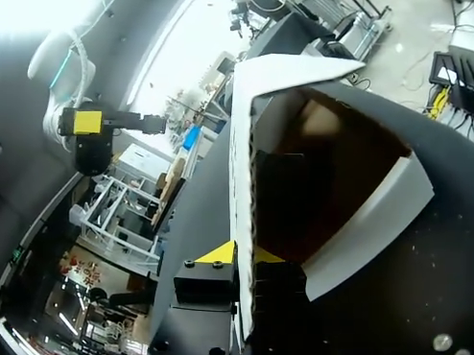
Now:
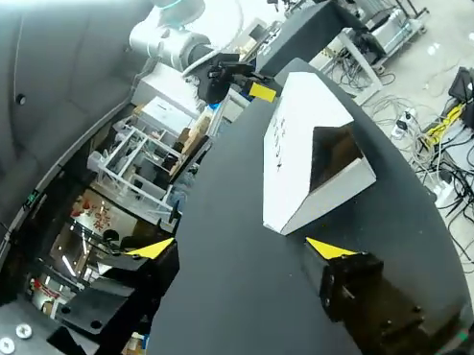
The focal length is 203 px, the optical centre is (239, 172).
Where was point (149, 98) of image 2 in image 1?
[125, 146]
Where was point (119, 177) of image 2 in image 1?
[103, 230]
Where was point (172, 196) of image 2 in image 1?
[159, 245]
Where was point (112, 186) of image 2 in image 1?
[97, 240]
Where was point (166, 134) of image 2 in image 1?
[146, 182]
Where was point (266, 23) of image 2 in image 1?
[233, 55]
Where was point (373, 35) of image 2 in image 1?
[341, 43]
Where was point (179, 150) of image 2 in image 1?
[159, 196]
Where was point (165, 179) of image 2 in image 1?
[149, 229]
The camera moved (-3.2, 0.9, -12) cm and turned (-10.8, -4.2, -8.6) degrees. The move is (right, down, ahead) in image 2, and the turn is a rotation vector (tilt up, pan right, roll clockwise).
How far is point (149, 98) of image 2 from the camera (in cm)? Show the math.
Same point in image 1: (125, 146)
Lens distortion: too large to triangulate
Depth ~ 441.0 cm
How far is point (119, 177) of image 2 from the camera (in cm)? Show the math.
Same point in image 1: (103, 230)
Lens distortion: too large to triangulate
Depth ~ 270.9 cm
